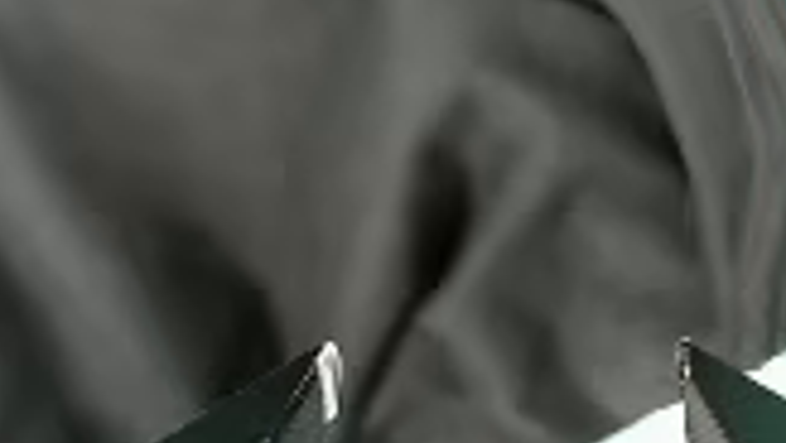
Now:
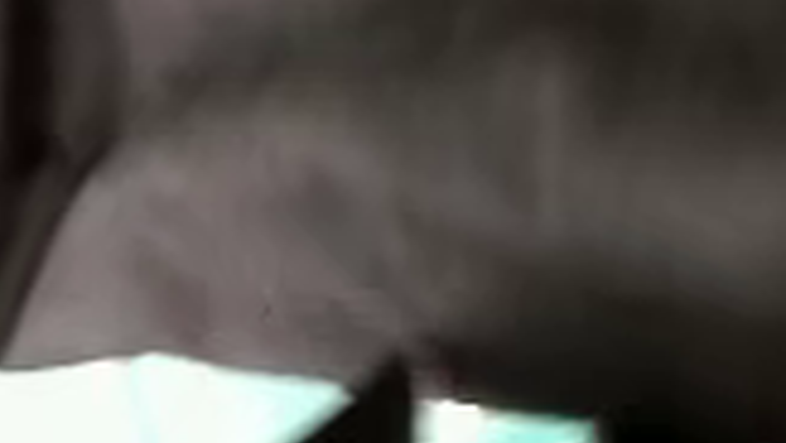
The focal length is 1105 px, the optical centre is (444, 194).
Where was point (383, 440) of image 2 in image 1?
on the gripper
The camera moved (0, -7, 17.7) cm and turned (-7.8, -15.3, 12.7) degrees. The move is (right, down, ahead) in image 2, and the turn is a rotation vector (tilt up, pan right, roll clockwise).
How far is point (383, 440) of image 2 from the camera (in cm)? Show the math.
Match in image 1: it moves with the camera, so can't triangulate
Estimated depth ≈ 12.8 cm
